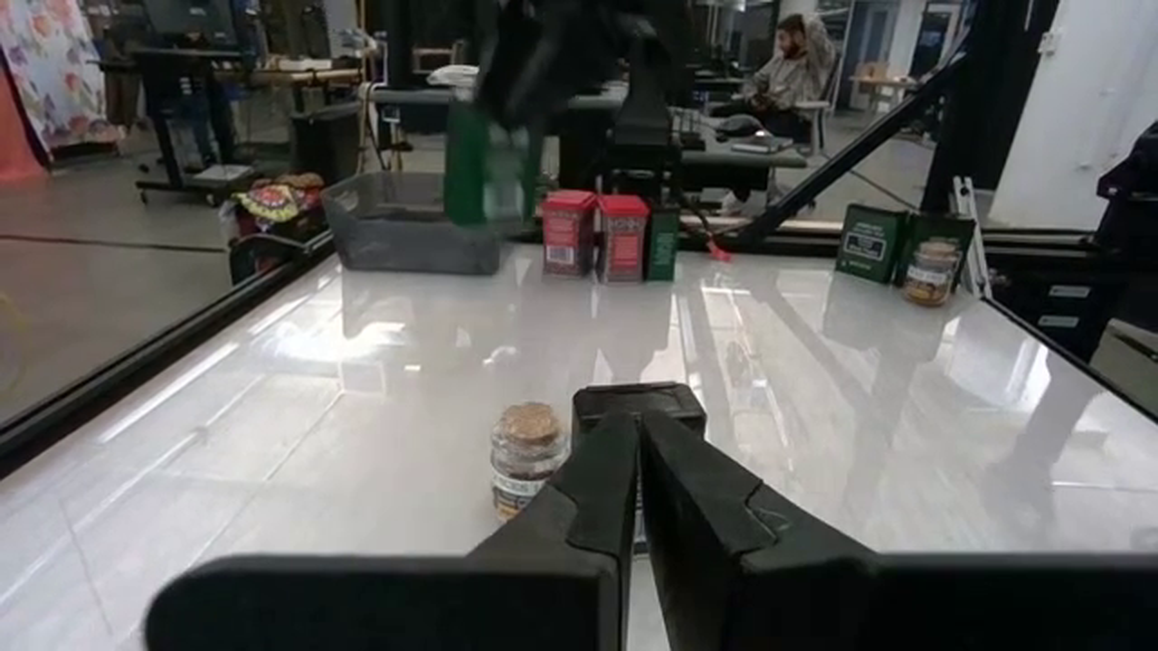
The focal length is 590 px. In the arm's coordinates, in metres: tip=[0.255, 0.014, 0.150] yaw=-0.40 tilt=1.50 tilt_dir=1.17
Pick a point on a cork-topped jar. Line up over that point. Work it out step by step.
Cork-topped jar: at (529, 436)
Spot straight below the gripper: below the picture
Error right in the picture ≈ -0.035 m
Error up in the picture ≈ 0.141 m
Picture right, in the arm's axes = (cos(yaw), sin(yaw)) = (cos(-0.40), sin(-0.40)) = (0.921, -0.389)
Picture up, in the arm's axes = (-sin(yaw), cos(yaw)) = (0.389, 0.921)
Move = error right × picture right + error up × picture up = -0.035 × (0.921, -0.389) + 0.141 × (0.389, 0.921) = (0.023, 0.143) m
Goal = tip + move = (0.255, 0.014) + (0.023, 0.143) = (0.278, 0.157) m
Length of the move = √(0.023² + 0.143²) = 0.145 m
Lined up already (within 0.02 m)? 0.145 ≥ 0.02, so no
